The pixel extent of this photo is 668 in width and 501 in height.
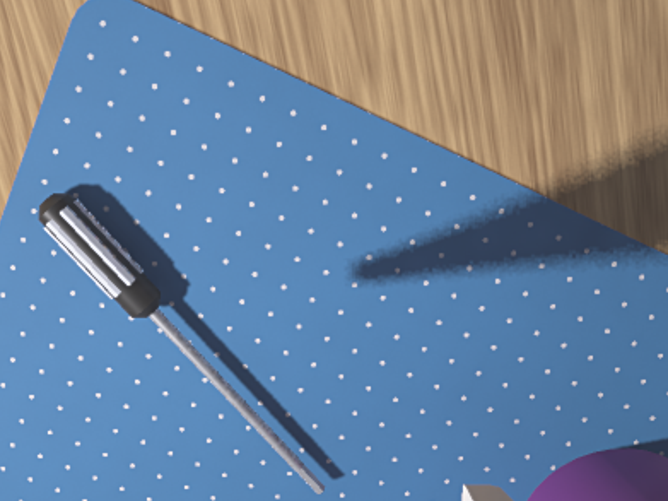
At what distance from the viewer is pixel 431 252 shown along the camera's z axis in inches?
6.85

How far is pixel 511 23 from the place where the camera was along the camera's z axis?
0.528 feet

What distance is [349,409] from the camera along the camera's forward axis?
185 millimetres

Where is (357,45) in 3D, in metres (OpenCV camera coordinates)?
(0.006, -0.052, 0.159)

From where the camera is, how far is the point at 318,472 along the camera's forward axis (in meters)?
0.189

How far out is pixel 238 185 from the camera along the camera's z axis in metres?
0.165

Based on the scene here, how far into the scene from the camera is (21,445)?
0.180 meters

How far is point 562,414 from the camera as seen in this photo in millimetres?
190

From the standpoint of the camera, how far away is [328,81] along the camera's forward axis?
0.527 ft

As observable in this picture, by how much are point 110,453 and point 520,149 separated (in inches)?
5.77

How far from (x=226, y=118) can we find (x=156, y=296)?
0.166 feet

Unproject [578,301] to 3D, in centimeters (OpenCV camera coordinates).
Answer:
(6.8, 1.4, 18.1)

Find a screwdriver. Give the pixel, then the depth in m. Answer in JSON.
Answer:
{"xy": [142, 300], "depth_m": 0.160}
